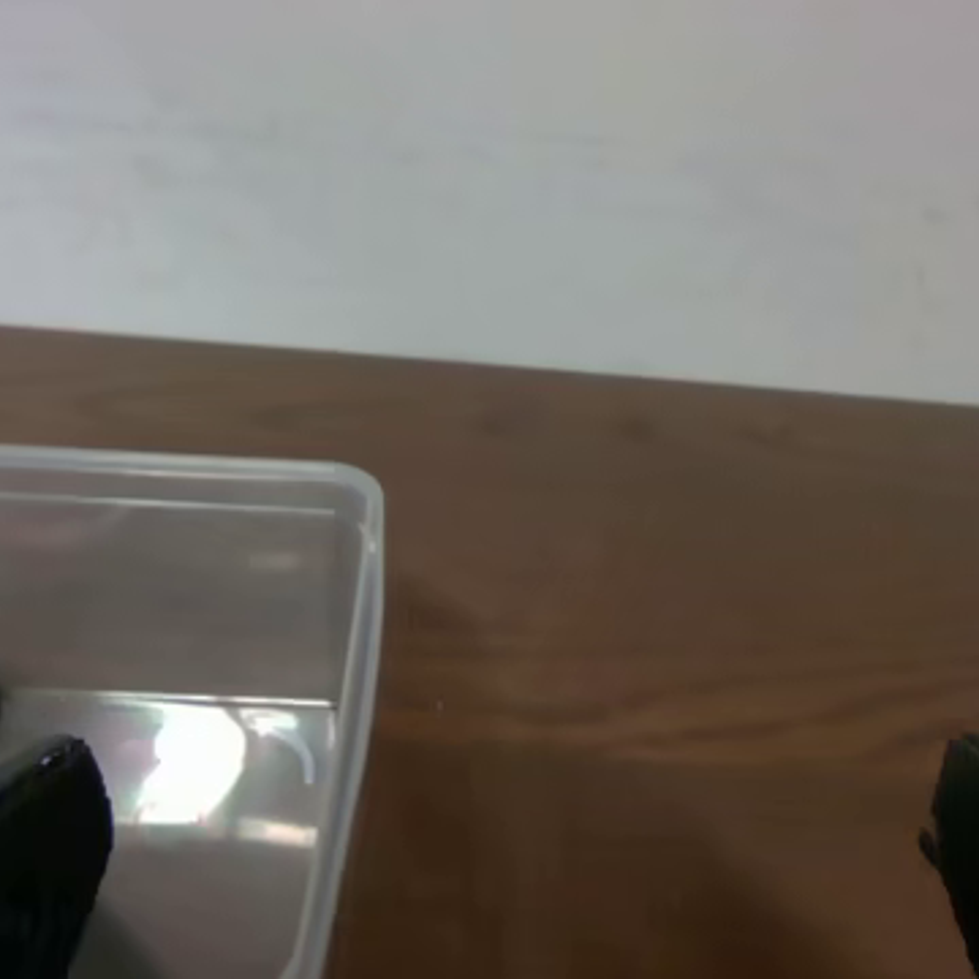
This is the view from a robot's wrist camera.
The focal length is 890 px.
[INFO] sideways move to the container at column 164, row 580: left: 11.6 centimeters
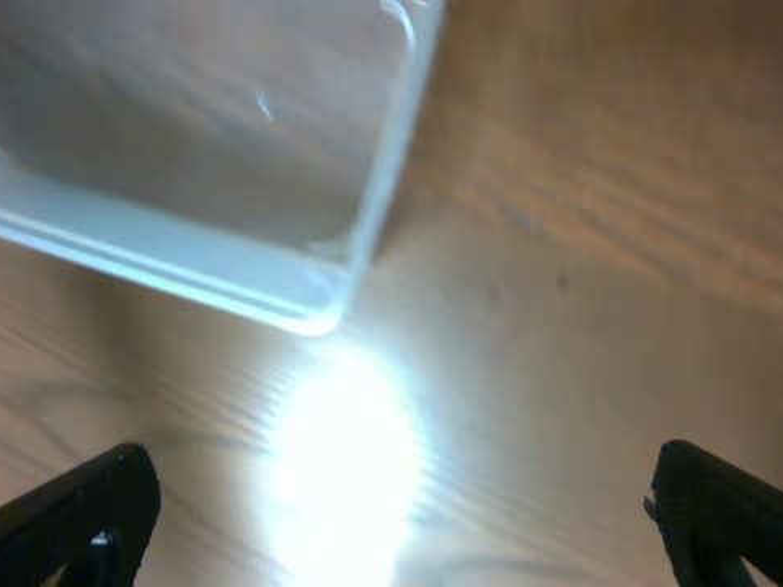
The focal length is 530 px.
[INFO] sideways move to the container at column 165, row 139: left: 14.2 centimeters
